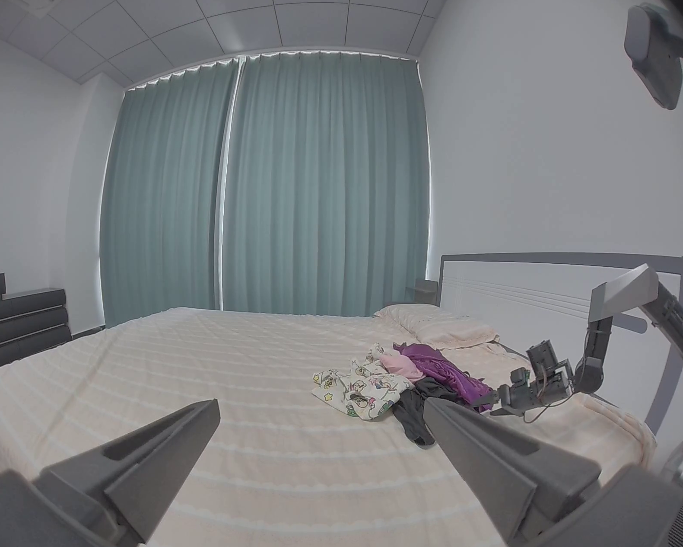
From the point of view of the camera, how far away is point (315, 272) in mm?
1847

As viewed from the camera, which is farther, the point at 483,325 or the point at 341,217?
the point at 341,217

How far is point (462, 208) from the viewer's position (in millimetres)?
1382

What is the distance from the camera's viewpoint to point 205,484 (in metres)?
0.229

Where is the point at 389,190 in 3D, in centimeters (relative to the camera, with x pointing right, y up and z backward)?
(41.9, 70.8, -187.3)

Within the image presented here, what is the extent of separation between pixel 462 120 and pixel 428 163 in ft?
1.873

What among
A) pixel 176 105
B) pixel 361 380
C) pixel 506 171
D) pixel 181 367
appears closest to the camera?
pixel 361 380

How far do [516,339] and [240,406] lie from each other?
1.089 m

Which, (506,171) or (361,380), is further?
(506,171)

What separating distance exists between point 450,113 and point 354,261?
1399mm

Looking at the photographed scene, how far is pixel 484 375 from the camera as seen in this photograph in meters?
0.685

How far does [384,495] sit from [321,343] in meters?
0.730

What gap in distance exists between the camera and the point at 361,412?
472 millimetres

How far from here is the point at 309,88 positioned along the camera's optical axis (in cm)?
175.4

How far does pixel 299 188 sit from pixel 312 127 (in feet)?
1.931

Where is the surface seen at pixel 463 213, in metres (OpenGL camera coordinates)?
(0.797, 0.398, -1.368)

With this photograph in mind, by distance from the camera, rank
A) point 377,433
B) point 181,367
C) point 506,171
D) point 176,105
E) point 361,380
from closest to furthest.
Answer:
point 377,433, point 361,380, point 181,367, point 506,171, point 176,105

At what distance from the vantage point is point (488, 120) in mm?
1024

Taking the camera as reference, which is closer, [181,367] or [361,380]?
[361,380]

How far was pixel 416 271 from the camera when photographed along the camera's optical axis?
1963mm

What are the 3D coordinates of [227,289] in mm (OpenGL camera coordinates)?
(-986, -132, -1789)

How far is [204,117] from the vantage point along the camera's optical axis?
167.9 cm

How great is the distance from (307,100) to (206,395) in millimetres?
2299
